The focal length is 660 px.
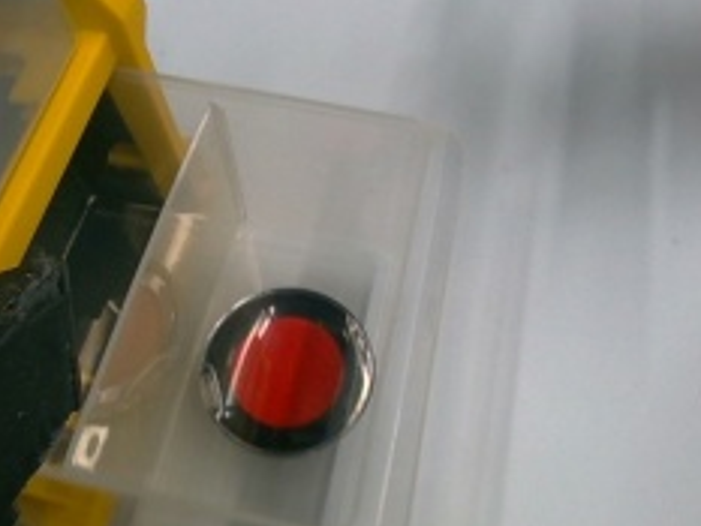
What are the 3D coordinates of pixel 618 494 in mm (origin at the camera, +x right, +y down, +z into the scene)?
(98, 85, 244)

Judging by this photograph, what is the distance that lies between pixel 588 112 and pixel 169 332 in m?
0.229

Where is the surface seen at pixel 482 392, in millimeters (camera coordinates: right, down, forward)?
(52, 51, 263)

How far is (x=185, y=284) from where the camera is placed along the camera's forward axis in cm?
22.4

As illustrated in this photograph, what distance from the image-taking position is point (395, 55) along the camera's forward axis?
0.348 metres

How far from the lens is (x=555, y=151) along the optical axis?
1.033 feet

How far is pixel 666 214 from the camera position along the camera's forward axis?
0.296 metres

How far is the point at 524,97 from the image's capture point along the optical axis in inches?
12.99

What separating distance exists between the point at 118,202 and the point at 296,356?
101mm

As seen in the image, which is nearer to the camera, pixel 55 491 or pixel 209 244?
pixel 55 491

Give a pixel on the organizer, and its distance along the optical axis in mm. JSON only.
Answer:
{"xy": [76, 16], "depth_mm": 183}

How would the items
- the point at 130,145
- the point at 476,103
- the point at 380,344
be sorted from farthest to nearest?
the point at 476,103 → the point at 380,344 → the point at 130,145

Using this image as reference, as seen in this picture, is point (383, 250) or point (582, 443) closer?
point (582, 443)

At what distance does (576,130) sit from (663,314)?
0.324 ft

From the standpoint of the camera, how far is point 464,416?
0.849 ft

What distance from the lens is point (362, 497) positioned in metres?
0.246

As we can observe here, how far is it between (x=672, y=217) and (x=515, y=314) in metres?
0.088

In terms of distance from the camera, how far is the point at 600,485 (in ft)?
0.805
